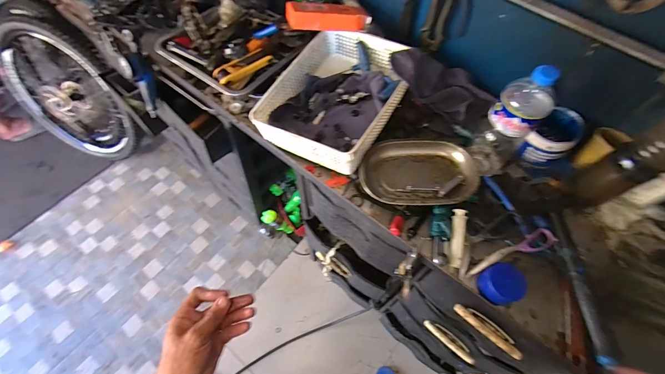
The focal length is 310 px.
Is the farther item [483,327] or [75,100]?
[75,100]

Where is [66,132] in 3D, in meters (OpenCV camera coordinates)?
(-1.356, -0.279, 1.581)

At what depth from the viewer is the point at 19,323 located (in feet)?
4.173

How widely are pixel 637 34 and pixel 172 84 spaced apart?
96.9 centimetres

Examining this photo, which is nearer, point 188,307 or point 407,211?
point 188,307

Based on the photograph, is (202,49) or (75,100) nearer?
(202,49)

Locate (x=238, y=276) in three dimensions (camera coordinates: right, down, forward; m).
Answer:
(-0.416, 0.399, 1.381)

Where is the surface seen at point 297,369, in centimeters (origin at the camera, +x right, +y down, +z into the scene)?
(-13.8, 72.6, 123.2)

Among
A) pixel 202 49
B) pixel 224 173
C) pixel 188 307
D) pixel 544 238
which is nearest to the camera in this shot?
pixel 188 307

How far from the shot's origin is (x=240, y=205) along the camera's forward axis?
4.795 ft

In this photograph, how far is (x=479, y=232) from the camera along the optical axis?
0.582 meters

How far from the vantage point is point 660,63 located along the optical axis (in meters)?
0.478

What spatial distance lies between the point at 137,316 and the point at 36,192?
890 mm

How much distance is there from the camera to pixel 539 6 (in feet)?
1.741

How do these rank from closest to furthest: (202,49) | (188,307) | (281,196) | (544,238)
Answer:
1. (188,307)
2. (544,238)
3. (202,49)
4. (281,196)

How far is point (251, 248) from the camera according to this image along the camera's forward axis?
144.3 centimetres

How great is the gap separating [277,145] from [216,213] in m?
0.974

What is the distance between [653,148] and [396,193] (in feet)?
1.321

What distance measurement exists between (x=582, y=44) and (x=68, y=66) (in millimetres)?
1973

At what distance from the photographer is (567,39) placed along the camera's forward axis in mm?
552

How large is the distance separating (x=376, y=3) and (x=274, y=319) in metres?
1.207

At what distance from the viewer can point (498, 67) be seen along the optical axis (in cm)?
67.2

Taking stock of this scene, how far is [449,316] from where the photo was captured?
716 millimetres
